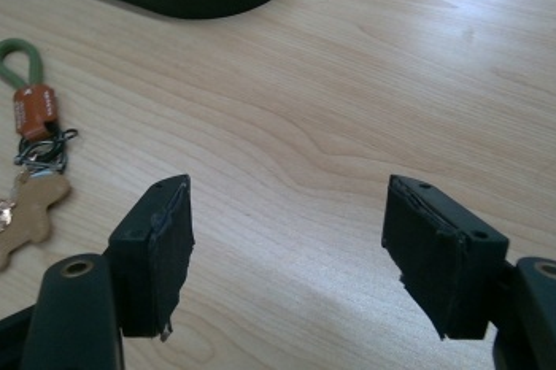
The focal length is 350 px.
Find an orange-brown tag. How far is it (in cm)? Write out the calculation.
Pixel: (34, 110)
Opposite edges: (14, 114), (55, 110)
Size in the image = √((55 - 14)² + (114 - 110)²) = 41 px
Physical size ≈ 2.6 cm
Depth = focal length × physical size / size in the image = 350 × 2.6 / 41 = 22.2 cm
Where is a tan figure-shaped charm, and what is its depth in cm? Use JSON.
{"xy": [21, 219], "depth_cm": 18.4}
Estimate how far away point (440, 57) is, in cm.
23.0
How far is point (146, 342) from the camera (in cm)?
15.7
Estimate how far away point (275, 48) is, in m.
0.242
